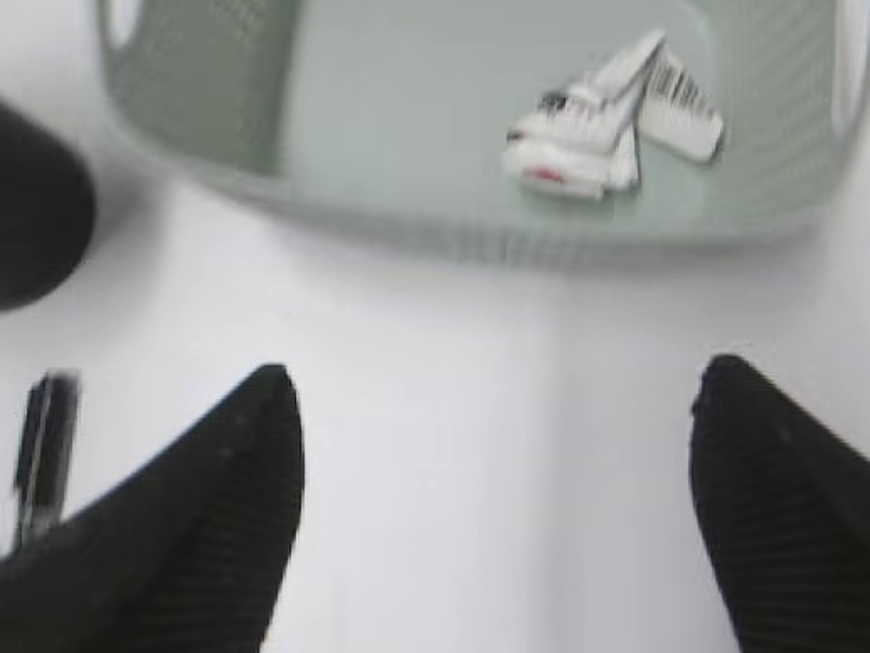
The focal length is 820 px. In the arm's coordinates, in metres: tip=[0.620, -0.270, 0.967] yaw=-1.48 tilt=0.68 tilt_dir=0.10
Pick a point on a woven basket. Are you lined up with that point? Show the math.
Woven basket: pixel (456, 219)
Spot straight below the gripper: (498, 454)
Offset right in the picture ≈ -0.011 m
Offset up in the picture ≈ 0.059 m
Picture right, in the arm's axes = (cos(yaw), sin(yaw)) = (cos(-1.48), sin(-1.48)) = (0.091, -0.996)
Picture up, in the arm's axes = (-sin(yaw), cos(yaw)) = (0.996, 0.091)
Move = offset right · picture right + offset up · picture up = -0.011 · (0.091, -0.996) + 0.059 · (0.996, 0.091) = (0.058, 0.016) m
Target = tip + move = (0.620, -0.270) + (0.058, 0.016) = (0.678, -0.254) m
Distance to move = √(0.058² + 0.016²) = 0.060 m
Lined up (within 0.02 m)? 0.060 ≥ 0.02, so no
